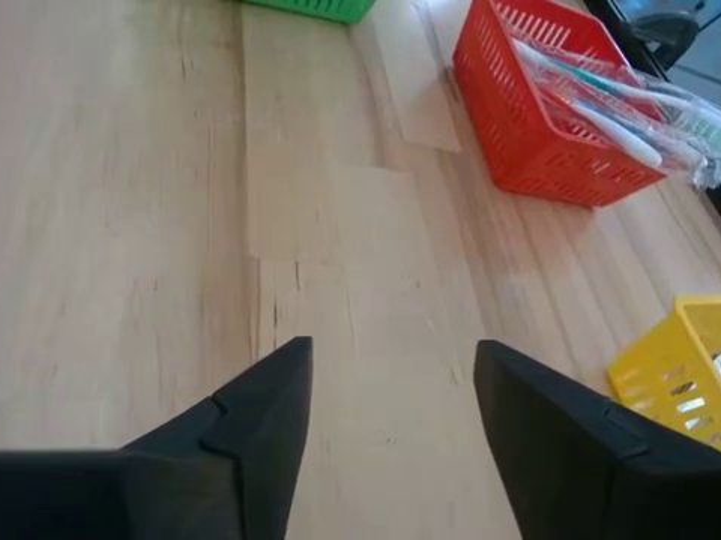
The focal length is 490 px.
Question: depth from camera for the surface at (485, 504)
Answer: 18.5 centimeters

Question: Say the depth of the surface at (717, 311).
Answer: 22.9 centimeters

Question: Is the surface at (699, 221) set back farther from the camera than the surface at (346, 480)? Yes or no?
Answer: yes

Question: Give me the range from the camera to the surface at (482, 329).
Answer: 23.2 centimeters

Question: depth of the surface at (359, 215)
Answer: 24.1 centimeters

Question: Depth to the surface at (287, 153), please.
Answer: 24.4 centimeters

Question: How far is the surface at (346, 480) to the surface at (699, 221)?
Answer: 35.9 centimeters

